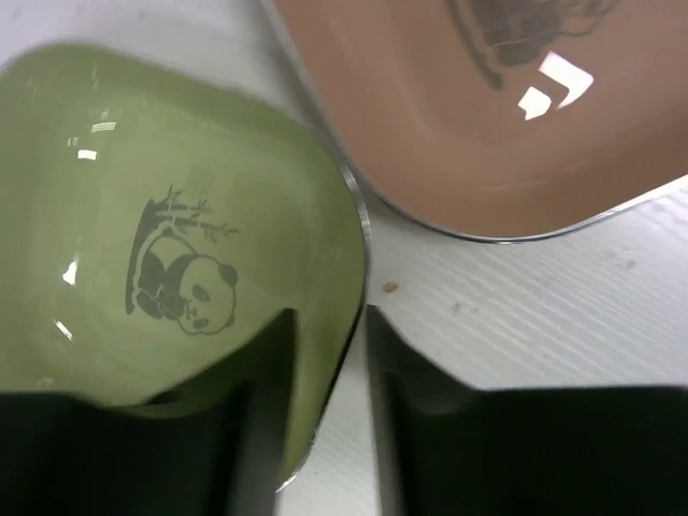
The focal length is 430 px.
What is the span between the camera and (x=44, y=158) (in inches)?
6.36

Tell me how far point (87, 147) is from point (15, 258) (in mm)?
54

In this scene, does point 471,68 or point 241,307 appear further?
point 241,307

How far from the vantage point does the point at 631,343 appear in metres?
0.14

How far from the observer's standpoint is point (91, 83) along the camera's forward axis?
155 mm

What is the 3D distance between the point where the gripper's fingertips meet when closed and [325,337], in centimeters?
1.3

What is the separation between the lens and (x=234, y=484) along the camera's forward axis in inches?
2.53

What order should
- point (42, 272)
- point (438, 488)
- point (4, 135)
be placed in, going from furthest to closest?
point (42, 272) → point (4, 135) → point (438, 488)

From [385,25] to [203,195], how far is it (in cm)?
8.7

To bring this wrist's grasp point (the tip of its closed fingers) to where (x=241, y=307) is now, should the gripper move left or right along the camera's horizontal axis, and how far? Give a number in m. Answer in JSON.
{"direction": "left", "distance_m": 0.036}

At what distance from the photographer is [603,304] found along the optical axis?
0.14m

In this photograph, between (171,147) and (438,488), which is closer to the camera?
(438,488)

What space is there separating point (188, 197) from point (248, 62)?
0.175 feet

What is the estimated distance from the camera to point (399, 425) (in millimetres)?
46

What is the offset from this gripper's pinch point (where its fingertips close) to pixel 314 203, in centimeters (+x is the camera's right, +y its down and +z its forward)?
(-0.6, -4.0, 0.2)

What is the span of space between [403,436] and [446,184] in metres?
0.11

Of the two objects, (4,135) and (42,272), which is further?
(42,272)

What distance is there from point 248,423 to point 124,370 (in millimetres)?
136

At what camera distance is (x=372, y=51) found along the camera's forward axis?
138mm

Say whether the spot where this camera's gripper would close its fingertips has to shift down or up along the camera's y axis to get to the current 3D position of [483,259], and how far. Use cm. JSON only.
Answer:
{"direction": "up", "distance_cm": 2.0}

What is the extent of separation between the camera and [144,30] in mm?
153

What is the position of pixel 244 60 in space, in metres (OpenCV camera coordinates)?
(-0.036, -0.070, 0.148)

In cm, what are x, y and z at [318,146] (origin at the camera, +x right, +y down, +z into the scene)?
(-0.9, -3.9, 14.6)

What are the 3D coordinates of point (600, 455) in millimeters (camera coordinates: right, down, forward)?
(18, 14, 30)

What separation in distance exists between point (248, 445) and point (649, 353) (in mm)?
136

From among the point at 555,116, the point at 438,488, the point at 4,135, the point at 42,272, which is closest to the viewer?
the point at 438,488

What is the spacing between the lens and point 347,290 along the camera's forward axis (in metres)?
0.15
